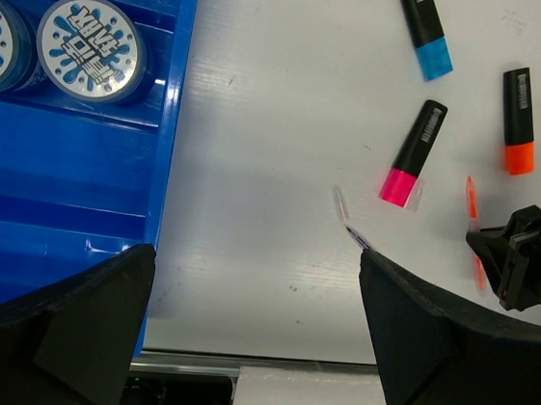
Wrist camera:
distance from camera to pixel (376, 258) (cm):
13
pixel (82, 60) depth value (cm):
24
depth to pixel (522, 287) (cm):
31
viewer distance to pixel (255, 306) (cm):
39
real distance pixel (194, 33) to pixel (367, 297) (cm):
27
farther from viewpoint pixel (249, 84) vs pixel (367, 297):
pixel (249, 84)
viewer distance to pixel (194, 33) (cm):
32
